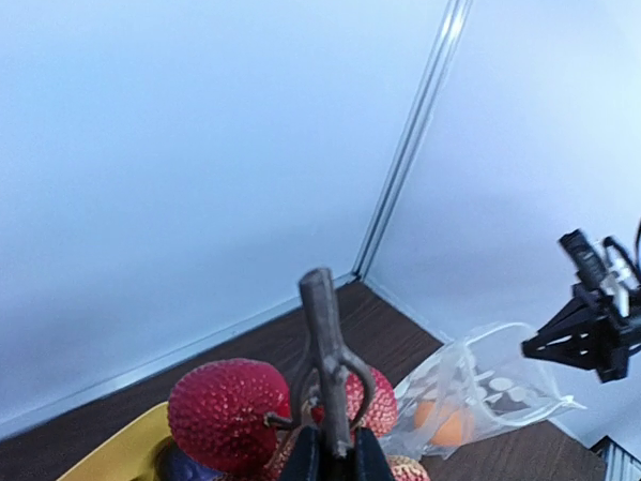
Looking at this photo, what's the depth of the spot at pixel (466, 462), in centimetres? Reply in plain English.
Looking through the camera, the spot at pixel (466, 462) is about 45.2 centimetres away.
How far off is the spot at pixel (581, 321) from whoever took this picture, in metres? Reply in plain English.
The estimated depth of the spot at pixel (581, 321) from the camera is 0.266 metres.
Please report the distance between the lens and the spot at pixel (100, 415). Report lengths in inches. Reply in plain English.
The spot at pixel (100, 415) has a depth from the camera of 14.9 inches.
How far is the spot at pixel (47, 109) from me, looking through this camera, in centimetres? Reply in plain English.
The spot at pixel (47, 109) is at a depth of 24.5 centimetres.
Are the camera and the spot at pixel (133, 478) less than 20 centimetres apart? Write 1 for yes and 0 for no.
0
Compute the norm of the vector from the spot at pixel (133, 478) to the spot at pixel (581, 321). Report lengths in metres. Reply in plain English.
The spot at pixel (133, 478) and the spot at pixel (581, 321) sit about 0.489 metres from each other.
